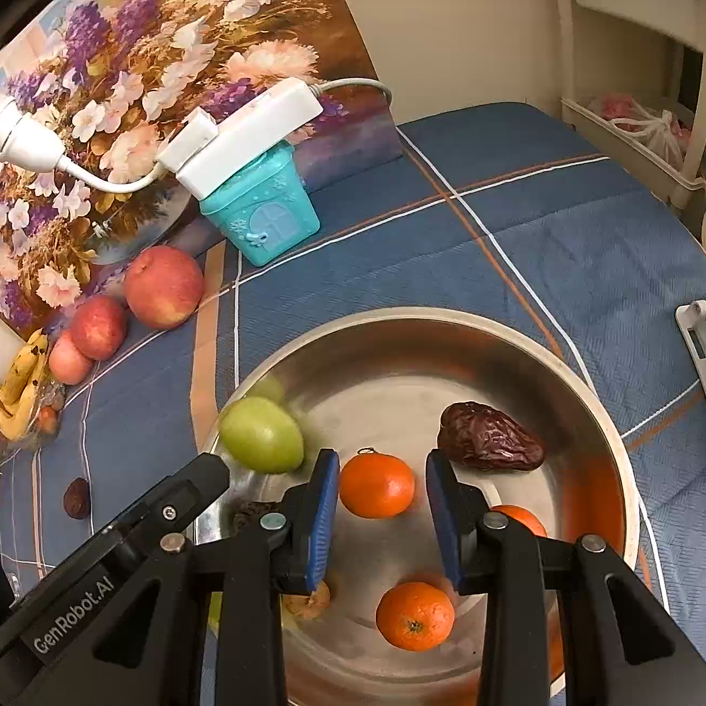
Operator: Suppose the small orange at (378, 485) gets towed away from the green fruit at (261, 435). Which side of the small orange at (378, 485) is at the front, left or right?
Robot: right
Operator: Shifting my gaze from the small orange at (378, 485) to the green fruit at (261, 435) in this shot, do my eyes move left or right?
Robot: left
